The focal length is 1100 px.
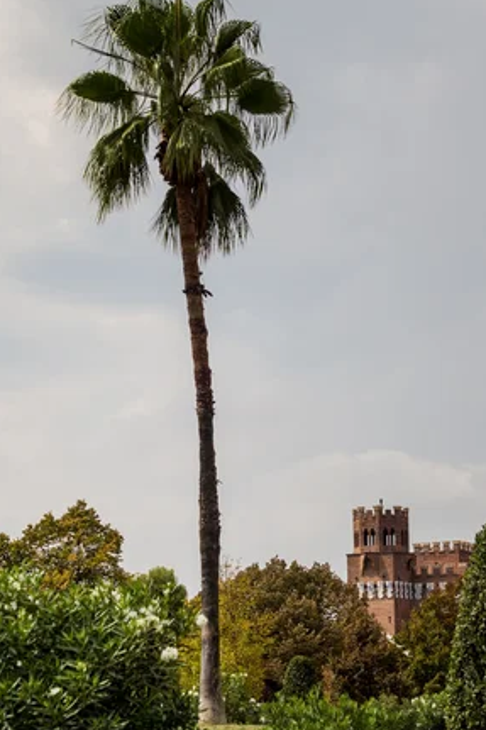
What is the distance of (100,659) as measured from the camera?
8537mm

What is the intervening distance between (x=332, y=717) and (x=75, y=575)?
1071 inches

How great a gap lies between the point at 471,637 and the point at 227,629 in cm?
2069

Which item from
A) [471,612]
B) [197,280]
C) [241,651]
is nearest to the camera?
[471,612]

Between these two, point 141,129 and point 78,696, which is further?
point 141,129

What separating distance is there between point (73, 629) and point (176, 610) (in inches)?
40.9

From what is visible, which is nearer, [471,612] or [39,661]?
[39,661]

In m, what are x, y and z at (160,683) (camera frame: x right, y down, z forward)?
(-0.67, 2.57, 8.86)

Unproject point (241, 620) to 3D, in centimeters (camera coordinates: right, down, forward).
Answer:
(-5, 814, 3489)

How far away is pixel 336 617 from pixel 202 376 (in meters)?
36.4

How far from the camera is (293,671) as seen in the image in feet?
96.2

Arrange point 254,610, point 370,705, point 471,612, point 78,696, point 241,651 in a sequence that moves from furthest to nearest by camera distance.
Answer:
1. point 254,610
2. point 241,651
3. point 471,612
4. point 370,705
5. point 78,696

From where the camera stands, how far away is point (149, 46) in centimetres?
2140

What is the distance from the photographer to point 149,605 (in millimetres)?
9102

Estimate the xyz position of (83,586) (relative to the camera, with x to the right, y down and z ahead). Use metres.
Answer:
(-1.40, 1.95, 9.63)

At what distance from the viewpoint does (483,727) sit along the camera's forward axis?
14.3 metres

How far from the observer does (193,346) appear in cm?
2026

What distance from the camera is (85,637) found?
338 inches

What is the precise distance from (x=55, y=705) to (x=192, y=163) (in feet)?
45.4

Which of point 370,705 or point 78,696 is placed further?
point 370,705

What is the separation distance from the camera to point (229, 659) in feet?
106

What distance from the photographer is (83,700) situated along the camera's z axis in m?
8.26

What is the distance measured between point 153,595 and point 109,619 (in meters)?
0.54
